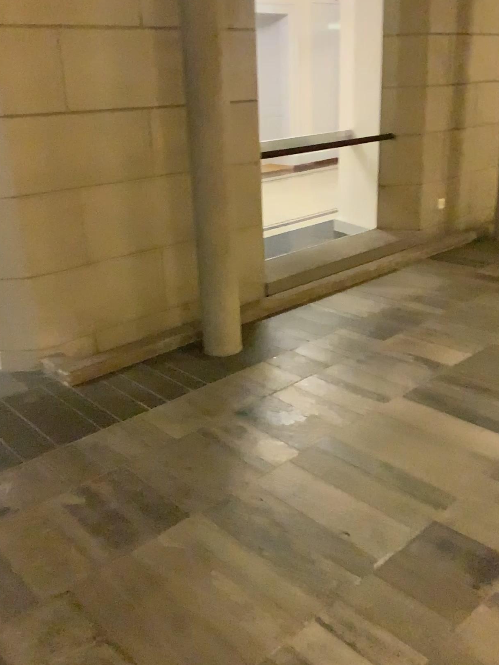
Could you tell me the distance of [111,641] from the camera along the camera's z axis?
1.81 m

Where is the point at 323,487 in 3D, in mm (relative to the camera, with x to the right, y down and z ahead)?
(272, 574, 2437)

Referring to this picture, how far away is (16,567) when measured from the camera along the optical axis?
2085 mm

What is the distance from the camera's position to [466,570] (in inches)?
79.5

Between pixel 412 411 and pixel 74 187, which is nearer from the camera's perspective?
pixel 412 411

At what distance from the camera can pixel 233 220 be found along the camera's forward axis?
11.8ft

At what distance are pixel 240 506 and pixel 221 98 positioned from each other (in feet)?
6.90

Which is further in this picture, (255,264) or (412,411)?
(255,264)

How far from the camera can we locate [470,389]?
3124 millimetres

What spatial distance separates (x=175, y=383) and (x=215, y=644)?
1.63 m

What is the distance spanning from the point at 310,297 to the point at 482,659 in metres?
2.90

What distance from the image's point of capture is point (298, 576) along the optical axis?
6.62 ft

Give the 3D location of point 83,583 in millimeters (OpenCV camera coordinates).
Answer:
(-504, 761, 2017)

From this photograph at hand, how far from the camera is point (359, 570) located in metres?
2.03

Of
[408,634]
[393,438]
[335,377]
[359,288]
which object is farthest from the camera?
[359,288]

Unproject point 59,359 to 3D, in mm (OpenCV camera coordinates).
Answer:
(-1028, 143, 3523)

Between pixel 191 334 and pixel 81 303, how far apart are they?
67 cm

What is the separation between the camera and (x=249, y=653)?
1767 millimetres

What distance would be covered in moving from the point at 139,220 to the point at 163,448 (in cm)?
151

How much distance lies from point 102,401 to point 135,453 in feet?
1.72

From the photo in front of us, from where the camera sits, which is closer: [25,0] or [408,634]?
[408,634]

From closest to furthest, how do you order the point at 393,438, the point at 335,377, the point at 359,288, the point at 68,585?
the point at 68,585
the point at 393,438
the point at 335,377
the point at 359,288

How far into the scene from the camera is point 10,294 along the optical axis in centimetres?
339
